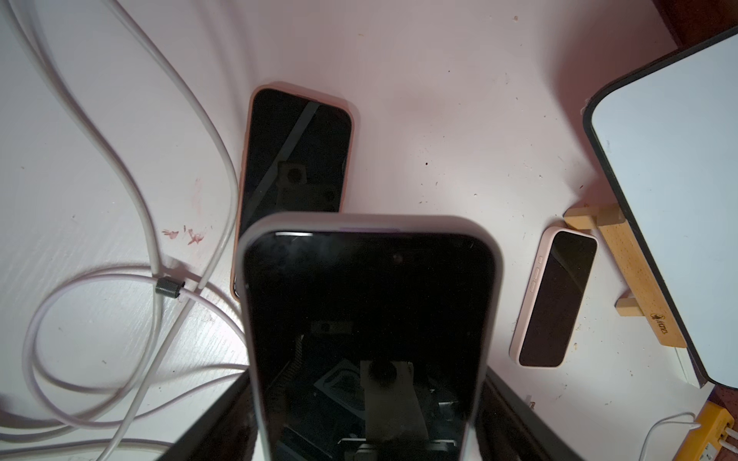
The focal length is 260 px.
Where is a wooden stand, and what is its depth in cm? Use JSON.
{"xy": [603, 218], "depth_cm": 24.3}
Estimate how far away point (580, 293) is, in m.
0.30
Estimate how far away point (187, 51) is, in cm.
17.0
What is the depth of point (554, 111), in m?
0.26
